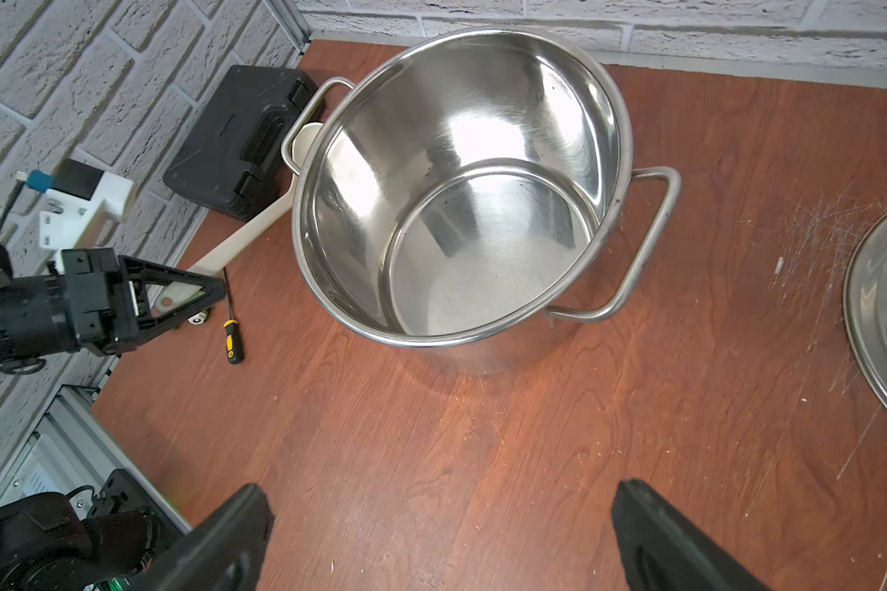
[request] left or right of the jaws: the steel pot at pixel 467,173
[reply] right
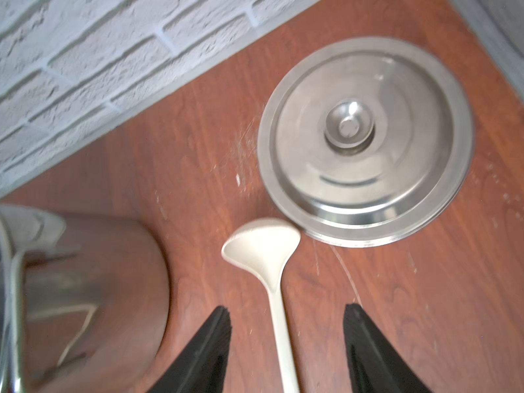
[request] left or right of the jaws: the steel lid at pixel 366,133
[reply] right
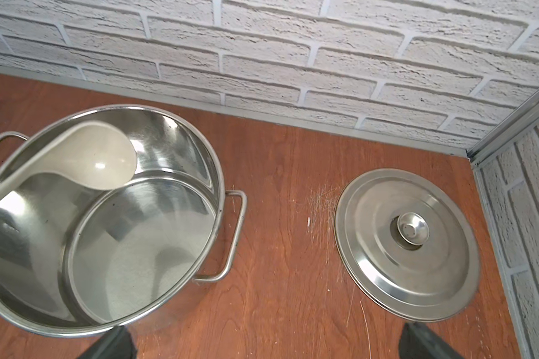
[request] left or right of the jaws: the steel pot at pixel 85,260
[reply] left
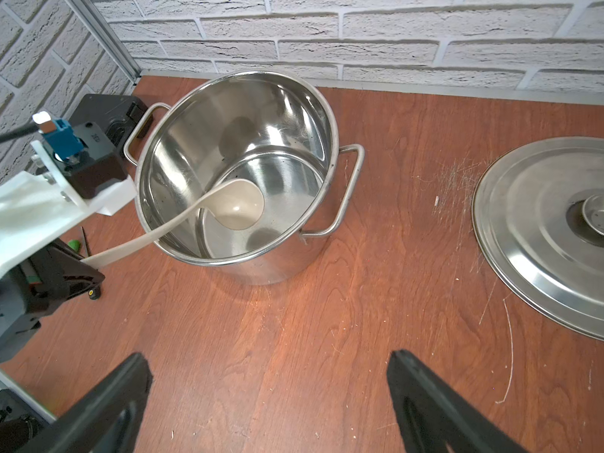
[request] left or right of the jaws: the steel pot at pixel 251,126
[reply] left
